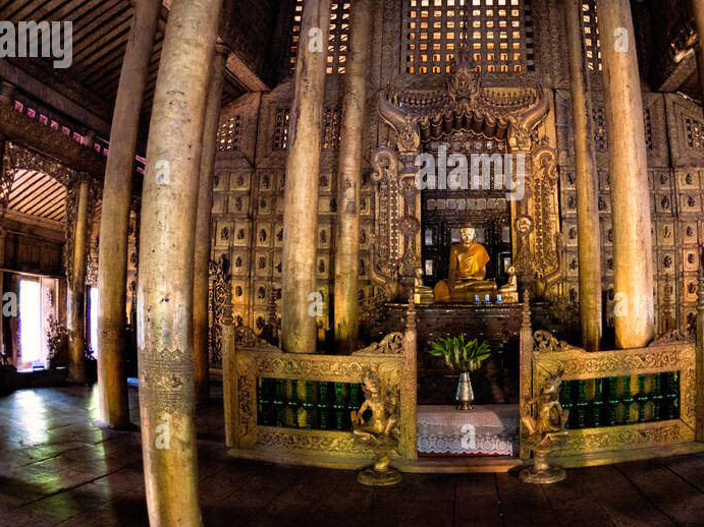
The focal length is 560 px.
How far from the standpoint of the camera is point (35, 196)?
68.0ft

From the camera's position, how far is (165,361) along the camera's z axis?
434 cm

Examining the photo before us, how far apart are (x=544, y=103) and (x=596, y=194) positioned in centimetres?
463

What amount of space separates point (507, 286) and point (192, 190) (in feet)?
34.2

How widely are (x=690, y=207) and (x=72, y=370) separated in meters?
15.9

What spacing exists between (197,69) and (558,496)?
4767 millimetres

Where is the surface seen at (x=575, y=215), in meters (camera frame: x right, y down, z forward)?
(5.80, -1.25, 13.57)

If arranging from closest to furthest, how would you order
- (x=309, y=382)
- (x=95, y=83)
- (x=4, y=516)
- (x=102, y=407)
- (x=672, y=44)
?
(x=4, y=516) → (x=309, y=382) → (x=102, y=407) → (x=672, y=44) → (x=95, y=83)

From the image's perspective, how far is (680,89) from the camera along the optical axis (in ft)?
44.7

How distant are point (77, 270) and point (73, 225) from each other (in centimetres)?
118

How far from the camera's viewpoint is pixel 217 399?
12057 mm

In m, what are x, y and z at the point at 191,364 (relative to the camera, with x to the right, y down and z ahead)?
(-1.10, 0.71, 4.49)

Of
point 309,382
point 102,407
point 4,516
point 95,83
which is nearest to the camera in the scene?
point 4,516

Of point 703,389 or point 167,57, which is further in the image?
point 703,389

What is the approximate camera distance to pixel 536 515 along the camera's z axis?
457cm

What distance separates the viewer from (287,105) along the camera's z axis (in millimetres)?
15752

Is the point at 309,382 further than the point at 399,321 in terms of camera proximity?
No

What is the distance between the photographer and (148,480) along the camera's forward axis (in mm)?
4370

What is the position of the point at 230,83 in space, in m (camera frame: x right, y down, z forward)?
(-3.08, -4.92, 15.82)

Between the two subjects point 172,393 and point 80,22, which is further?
point 80,22

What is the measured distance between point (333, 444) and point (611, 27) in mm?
6707

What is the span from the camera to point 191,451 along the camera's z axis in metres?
4.37

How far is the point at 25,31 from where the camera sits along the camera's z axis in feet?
41.9
